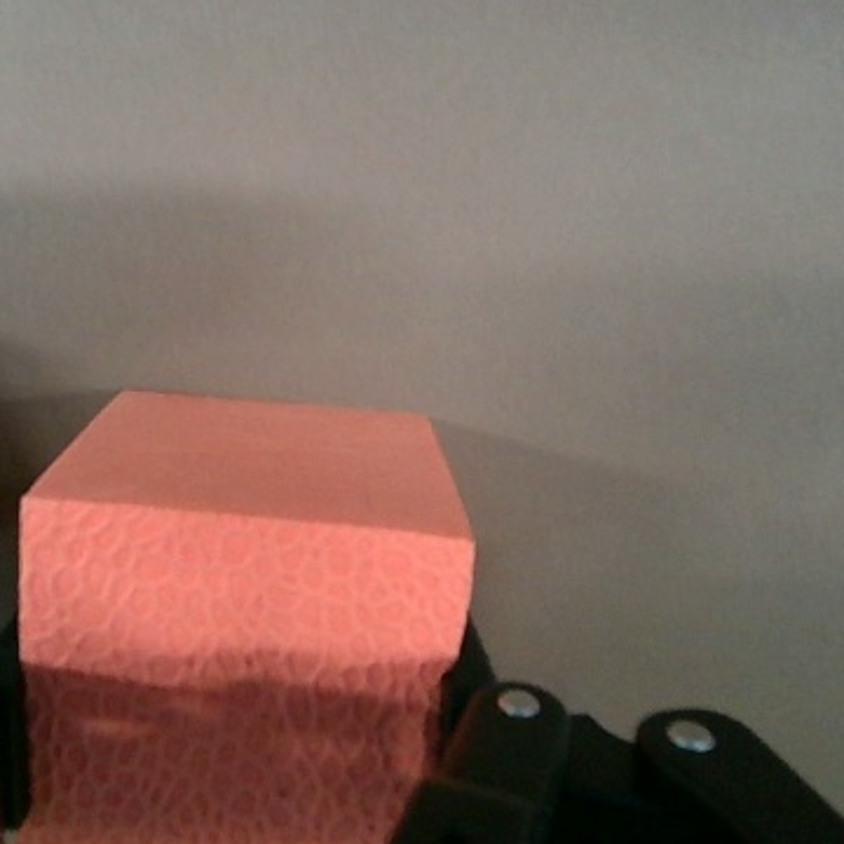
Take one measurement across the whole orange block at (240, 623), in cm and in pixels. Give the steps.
Actual size ≈ 5.9 cm
Endpoints: (19, 619), (462, 628)
Size in pixels = √((462 - 19)² + (628 - 619)²) = 443 px
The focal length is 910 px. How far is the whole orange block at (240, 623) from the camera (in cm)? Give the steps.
Distance from the camera = focal length · actual size / size in pixels = 910 · 5.9 / 443 = 12.1 cm
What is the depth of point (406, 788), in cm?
12.3
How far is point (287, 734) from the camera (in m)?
0.12
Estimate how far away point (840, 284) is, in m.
0.16
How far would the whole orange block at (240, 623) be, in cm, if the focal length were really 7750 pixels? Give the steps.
Distance from the camera = focal length · actual size / size in pixels = 7750 · 5.9 / 443 = 103.2 cm
